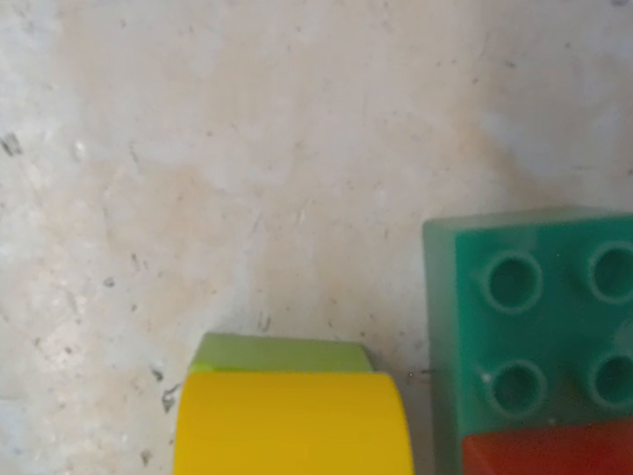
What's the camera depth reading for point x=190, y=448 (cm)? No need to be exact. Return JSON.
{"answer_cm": 7}
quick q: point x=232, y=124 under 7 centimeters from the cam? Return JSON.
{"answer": false}
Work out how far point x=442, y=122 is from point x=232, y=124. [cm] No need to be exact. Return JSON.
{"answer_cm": 4}
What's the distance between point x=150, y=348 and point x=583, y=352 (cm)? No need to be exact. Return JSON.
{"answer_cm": 8}
